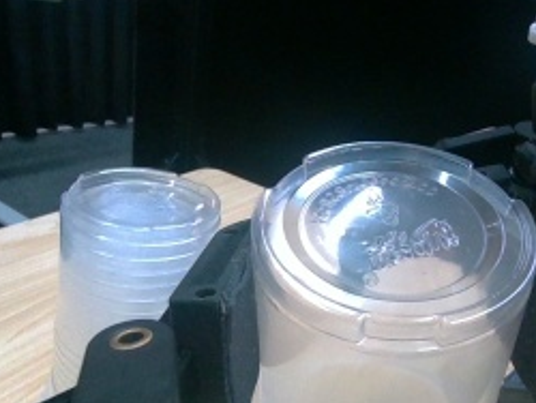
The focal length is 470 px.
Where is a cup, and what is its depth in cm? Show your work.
Location: (397, 241)
Edges: (258, 319), (520, 323)
Apparent size = √((520 - 258)² + (323 - 319)²) = 262 px
Physical size ≈ 4.7 cm
Distance = focal length × physical size / apparent size = 470 × 4.7 / 262 = 8.4 cm
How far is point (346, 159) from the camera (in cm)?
9.9
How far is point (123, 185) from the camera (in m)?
0.161
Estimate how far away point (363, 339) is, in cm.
7.4
